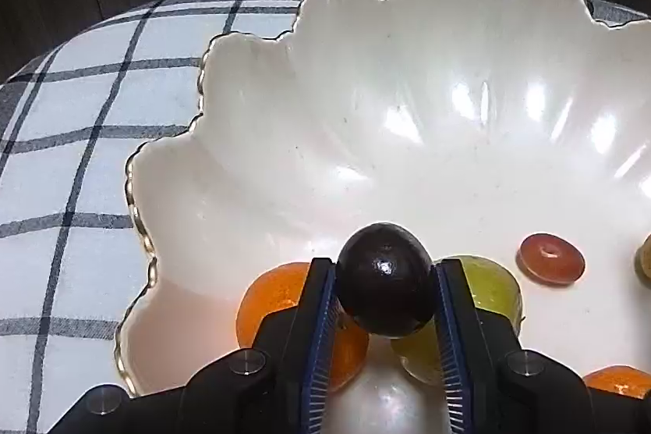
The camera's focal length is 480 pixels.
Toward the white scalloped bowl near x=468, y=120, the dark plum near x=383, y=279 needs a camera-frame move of 4.4 cm to the right, 4.6 cm up and 13.7 cm forward.
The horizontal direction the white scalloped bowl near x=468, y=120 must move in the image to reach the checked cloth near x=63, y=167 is left.
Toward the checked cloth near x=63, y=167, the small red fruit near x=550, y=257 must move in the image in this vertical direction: up.
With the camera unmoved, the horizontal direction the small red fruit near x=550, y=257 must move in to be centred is left.
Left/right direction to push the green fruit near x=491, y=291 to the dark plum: left.
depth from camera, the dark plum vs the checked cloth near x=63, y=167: closer
